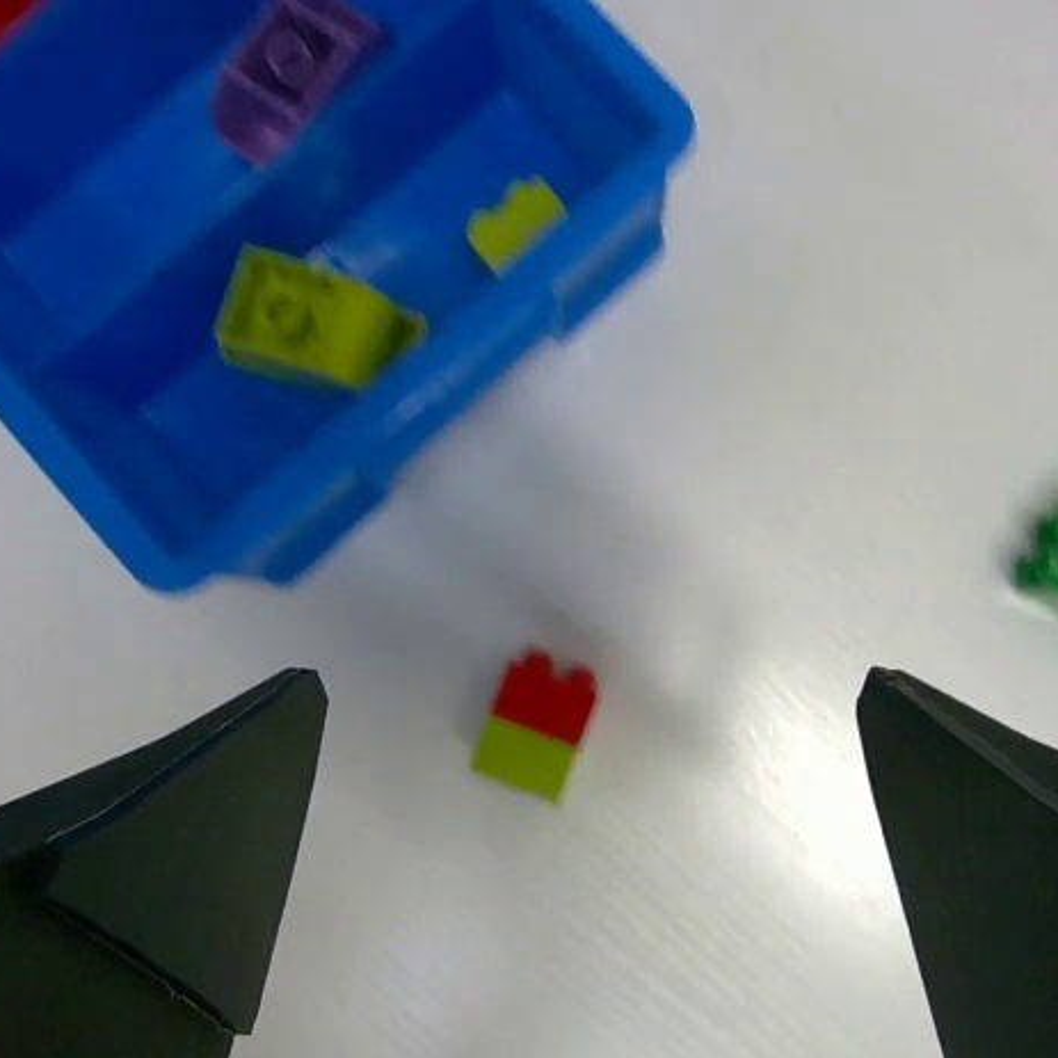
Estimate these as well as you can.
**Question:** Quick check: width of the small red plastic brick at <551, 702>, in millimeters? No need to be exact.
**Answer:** 20 millimetres

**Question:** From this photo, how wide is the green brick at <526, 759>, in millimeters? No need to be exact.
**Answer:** 19 millimetres

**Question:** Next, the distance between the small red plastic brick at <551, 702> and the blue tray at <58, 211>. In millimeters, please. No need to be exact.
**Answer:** 257 millimetres

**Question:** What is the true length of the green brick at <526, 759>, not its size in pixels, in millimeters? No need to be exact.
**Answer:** 30 millimetres

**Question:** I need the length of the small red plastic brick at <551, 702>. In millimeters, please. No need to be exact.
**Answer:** 29 millimetres

